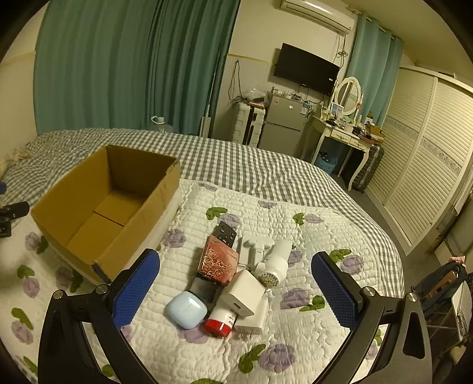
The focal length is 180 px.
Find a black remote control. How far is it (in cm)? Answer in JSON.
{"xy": [226, 232], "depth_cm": 33.6}
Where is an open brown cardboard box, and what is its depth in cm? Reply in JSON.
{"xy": [142, 220], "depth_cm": 19.7}
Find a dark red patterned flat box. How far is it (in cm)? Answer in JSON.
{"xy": [219, 261], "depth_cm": 27.3}
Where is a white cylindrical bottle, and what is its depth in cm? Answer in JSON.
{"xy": [274, 261], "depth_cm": 25.7}
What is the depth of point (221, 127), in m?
2.148
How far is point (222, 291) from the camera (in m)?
0.245
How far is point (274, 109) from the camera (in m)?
1.633
